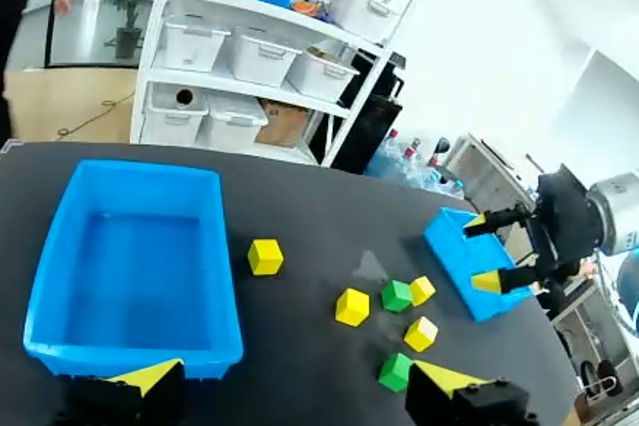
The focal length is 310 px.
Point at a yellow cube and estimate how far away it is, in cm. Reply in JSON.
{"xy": [355, 301], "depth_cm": 35.5}
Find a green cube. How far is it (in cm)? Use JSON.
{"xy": [396, 369], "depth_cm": 30.8}
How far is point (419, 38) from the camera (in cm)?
165.7
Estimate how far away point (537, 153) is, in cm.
261.6
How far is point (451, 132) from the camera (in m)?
2.28
